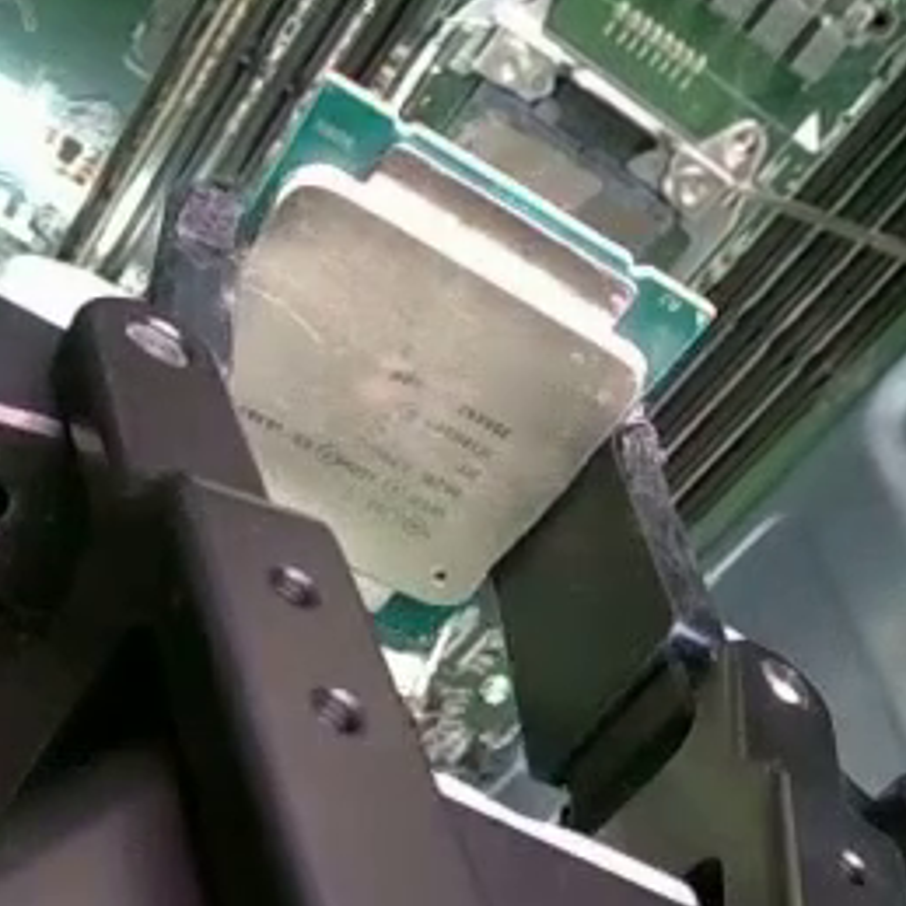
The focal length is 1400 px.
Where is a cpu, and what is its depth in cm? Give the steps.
Position in the image: (442, 376)
Endpoints: (246, 259), (578, 467)
Span in the image = sqrt((578 - 246)^2 + (467 - 259)^2) = 392 px
Real span: about 4.2 cm
Distance from the camera = focal length * real span / span in the image = 1400 * 4.2 / 392 = 15.0 cm
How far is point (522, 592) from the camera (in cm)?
15.6
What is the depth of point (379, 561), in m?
0.161
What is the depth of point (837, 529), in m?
0.308
